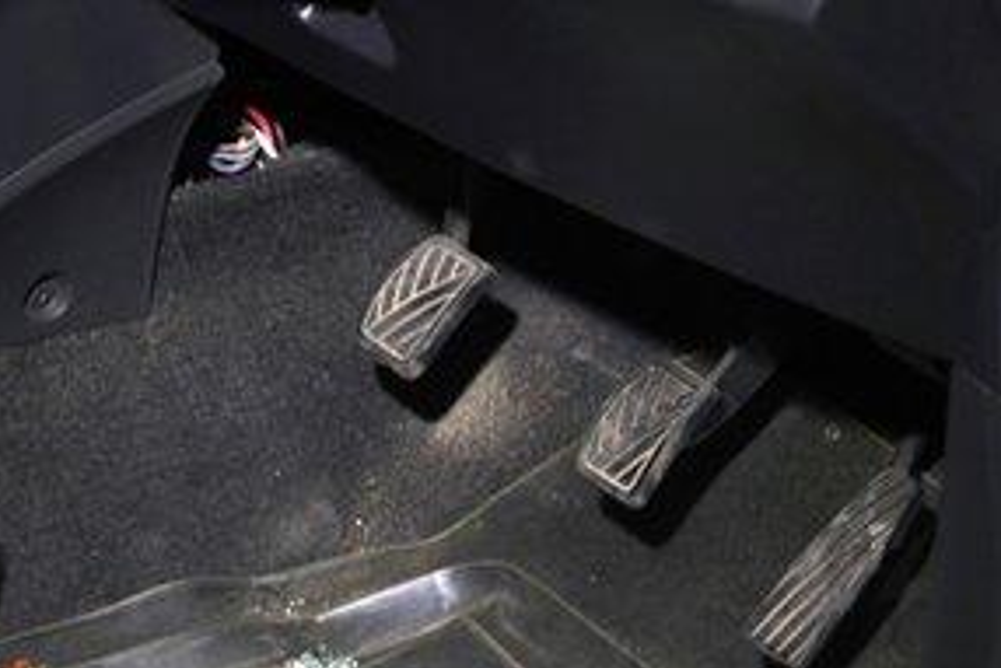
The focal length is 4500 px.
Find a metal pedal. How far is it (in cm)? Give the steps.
Pixel: (838, 564)
Edge pixels: (768, 655), (918, 445)
Span in pixels = √((918 − 768)² + (655 − 445)²) = 258 px
Real span ≈ 12.3 cm
Depth = focal length × real span ÷ span in pixels = 4500 × 12.3 ÷ 258 = 214.5 cm
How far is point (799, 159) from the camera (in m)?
1.882
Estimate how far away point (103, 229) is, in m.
2.269
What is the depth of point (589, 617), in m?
2.313
